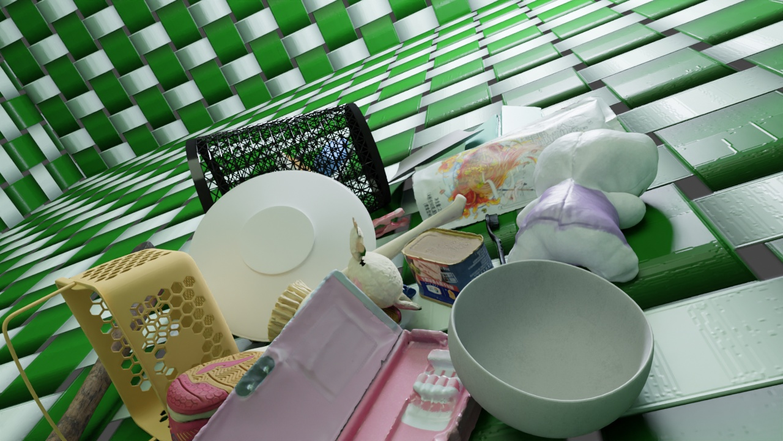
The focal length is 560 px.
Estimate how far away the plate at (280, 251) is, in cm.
66.7
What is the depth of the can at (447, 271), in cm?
57.3
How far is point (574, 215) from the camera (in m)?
0.525
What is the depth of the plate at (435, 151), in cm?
87.3
